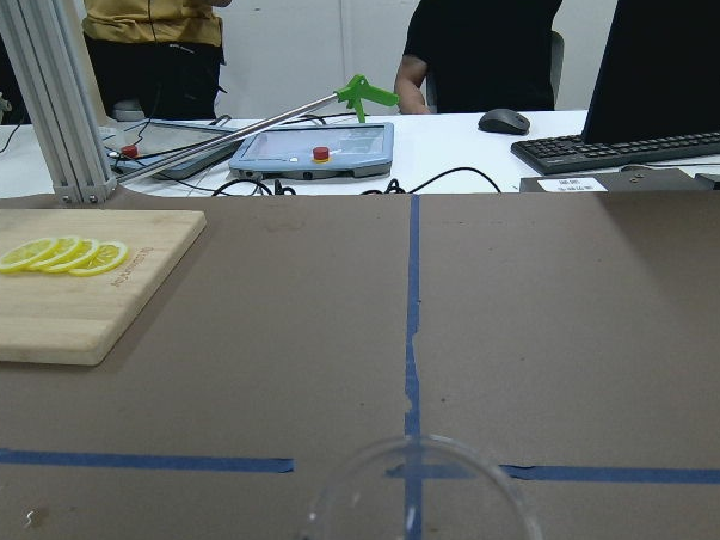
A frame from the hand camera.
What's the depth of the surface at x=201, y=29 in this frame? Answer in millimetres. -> Close to 1631 millimetres.
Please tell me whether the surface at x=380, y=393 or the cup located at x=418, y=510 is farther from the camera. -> The surface at x=380, y=393, I'd say.
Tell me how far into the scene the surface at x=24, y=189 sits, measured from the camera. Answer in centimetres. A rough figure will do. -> Somewhere near 101 centimetres.
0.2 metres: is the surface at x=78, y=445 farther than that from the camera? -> Yes.
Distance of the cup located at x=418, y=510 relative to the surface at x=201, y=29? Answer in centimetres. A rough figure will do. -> They're about 165 centimetres apart.
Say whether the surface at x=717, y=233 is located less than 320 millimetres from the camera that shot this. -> No.
